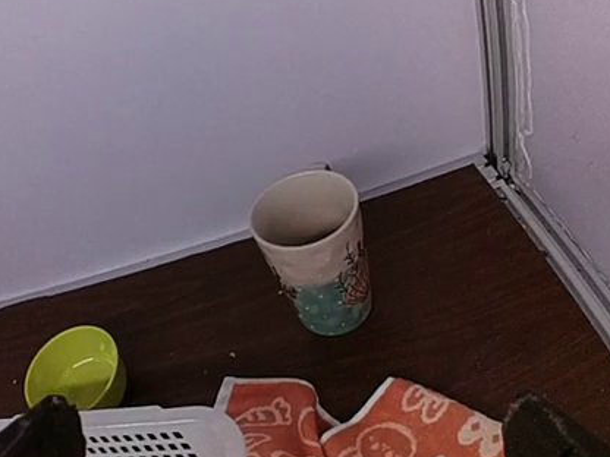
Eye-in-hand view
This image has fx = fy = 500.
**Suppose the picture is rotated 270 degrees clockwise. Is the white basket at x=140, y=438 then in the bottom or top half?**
Bottom.

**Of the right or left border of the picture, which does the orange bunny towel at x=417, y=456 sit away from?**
Left.

